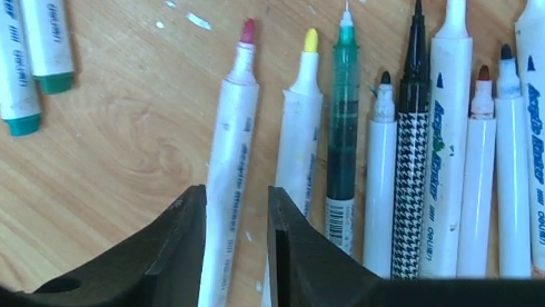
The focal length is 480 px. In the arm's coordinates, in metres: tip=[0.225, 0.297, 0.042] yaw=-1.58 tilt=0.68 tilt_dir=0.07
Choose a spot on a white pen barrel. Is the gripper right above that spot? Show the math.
White pen barrel: pixel (509, 107)
Spot straight below the gripper: (240, 184)
Error right in the picture ~ 0.087 m
Error up in the picture ~ 0.028 m
Picture right, in the arm's axes = (cos(yaw), sin(yaw)) = (cos(-1.58), sin(-1.58)) = (-0.009, -1.000)
Picture up, in the arm's axes = (-sin(yaw), cos(yaw)) = (1.000, -0.009)
Move = error right * picture right + error up * picture up = 0.087 * (-0.009, -1.000) + 0.028 * (1.000, -0.009) = (0.027, -0.087) m
New position = tip + move = (0.225, 0.297) + (0.027, -0.087) = (0.252, 0.210) m
Length of the move = sqrt(0.027**2 + (-0.087)**2) = 0.091 m
Lined up (within 0.02 m)? 0.091 >= 0.02, so no
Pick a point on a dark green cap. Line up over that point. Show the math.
Dark green cap: pixel (53, 83)
Spot straight below the gripper: (240, 184)
Error right in the picture ~ -0.062 m
Error up in the picture ~ 0.035 m
Picture right, in the arm's axes = (cos(yaw), sin(yaw)) = (cos(-1.58), sin(-1.58)) = (-0.009, -1.000)
Picture up, in the arm's axes = (-sin(yaw), cos(yaw)) = (1.000, -0.009)
Move = error right * picture right + error up * picture up = -0.062 * (-0.009, -1.000) + 0.035 * (1.000, -0.009) = (0.036, 0.062) m
New position = tip + move = (0.225, 0.297) + (0.036, 0.062) = (0.261, 0.359) m
Length of the move = sqrt(0.036**2 + 0.062**2) = 0.072 m
Already lined up (within 0.02 m)? 0.072 >= 0.02, so no
